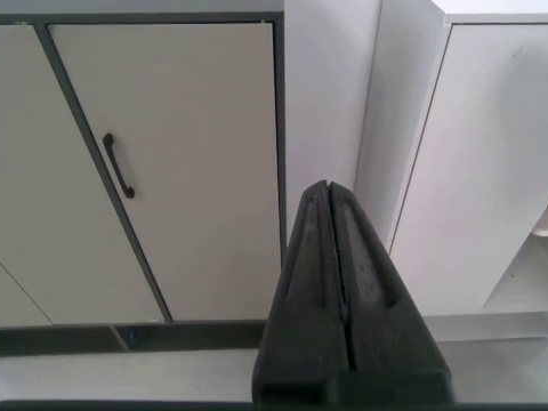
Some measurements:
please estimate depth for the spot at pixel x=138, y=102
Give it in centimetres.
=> 43.1cm
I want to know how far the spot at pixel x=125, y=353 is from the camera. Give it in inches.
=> 34.4in
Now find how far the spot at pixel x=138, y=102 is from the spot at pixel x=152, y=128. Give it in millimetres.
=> 34mm
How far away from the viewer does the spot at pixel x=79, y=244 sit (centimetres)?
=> 60.9cm
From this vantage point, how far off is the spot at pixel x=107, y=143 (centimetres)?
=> 46.4cm
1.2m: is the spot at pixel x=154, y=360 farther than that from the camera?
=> no
